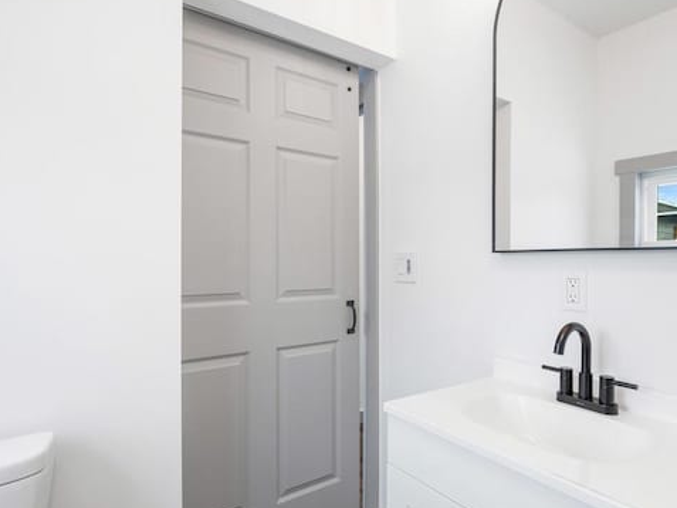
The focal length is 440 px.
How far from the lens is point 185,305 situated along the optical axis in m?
1.53

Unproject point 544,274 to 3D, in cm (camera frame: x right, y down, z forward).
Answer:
(60, 6, 123)

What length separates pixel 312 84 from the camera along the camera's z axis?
1.83m

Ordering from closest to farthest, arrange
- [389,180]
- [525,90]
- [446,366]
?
[525,90] → [446,366] → [389,180]

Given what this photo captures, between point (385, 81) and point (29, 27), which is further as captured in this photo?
point (385, 81)

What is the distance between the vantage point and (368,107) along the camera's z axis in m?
1.94

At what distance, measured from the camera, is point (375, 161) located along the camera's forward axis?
74.6 inches

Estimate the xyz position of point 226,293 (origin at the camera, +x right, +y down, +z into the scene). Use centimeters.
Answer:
(-41, 14, 162)

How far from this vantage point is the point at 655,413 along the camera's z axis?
98cm

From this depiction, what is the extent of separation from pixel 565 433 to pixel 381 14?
5.33 feet

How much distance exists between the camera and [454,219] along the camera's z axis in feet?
4.99

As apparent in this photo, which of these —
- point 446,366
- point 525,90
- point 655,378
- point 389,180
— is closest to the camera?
point 655,378

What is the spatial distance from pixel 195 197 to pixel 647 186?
1353 mm

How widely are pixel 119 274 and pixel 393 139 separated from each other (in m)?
1.15

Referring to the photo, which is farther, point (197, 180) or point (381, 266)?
point (381, 266)

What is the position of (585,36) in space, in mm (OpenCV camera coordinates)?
(665, -585, 1150)

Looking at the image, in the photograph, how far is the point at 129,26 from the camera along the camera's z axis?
1.21 m

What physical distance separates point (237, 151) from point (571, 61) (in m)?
1.13

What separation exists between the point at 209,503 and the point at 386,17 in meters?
1.98

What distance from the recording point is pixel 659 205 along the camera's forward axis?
39.0 inches

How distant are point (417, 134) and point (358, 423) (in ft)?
4.19

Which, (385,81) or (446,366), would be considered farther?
(385,81)

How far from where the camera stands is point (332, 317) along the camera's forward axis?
1884 millimetres
